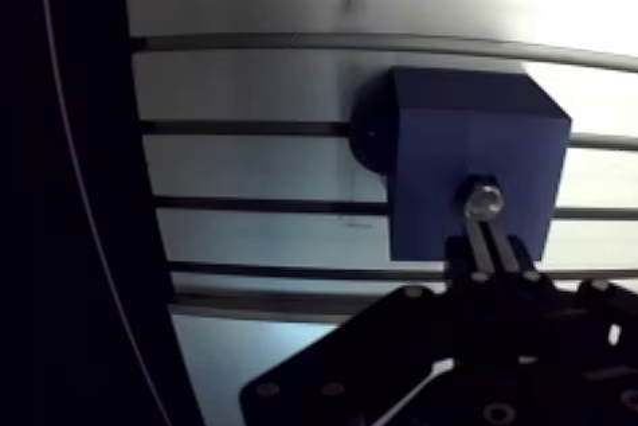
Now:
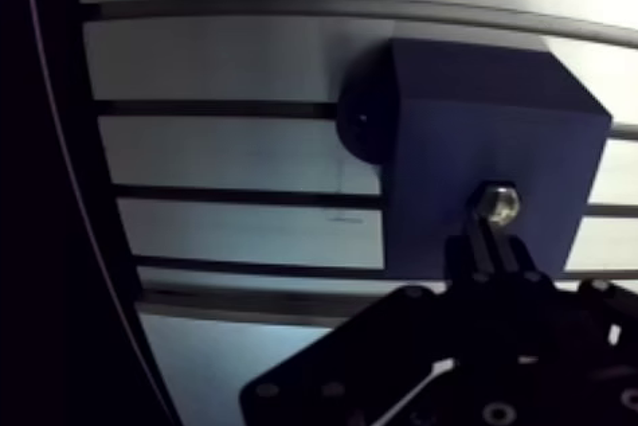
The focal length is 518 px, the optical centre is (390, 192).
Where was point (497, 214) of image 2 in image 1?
[482, 208]
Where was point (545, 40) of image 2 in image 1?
[523, 65]
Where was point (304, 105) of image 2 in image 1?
[321, 125]
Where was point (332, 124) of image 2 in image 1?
[345, 140]
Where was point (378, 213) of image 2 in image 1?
[384, 218]
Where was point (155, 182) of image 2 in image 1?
[191, 193]
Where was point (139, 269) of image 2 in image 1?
[172, 274]
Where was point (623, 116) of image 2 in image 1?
[594, 128]
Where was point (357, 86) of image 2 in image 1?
[366, 108]
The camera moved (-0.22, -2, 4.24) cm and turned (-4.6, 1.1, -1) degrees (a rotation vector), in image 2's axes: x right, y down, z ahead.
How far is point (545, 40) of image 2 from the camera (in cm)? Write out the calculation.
Same point in image 1: (523, 65)
Lens distortion: too large to triangulate
Estimated depth: about 22.2 cm
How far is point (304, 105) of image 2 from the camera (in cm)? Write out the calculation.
Same point in image 1: (321, 125)
Lens distortion: small
Without the rotation = (321, 125) rotated by (4.6, -1.1, 1) degrees = (311, 81)
Parallax in y = 81 - 105 = -24 px
Pixels from centre = 81 - 192 = -111 px
Depth = (focal length * move down - pixels from centre * move ahead) / parallax = (518 * (-2) - (-111) * 4.24) / (-24) = (-1036 - (-470.64)) / (-24) = -565.36 / (-24) = 23.6 cm
